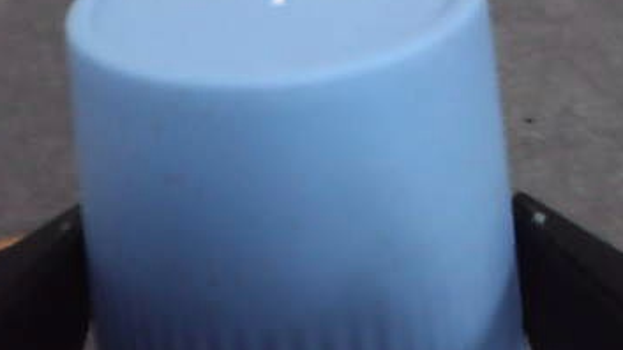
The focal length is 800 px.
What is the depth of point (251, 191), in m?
0.088
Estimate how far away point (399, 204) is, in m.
0.092
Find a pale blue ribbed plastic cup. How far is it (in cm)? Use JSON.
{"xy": [288, 129], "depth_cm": 8.7}
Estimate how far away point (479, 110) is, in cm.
10.1
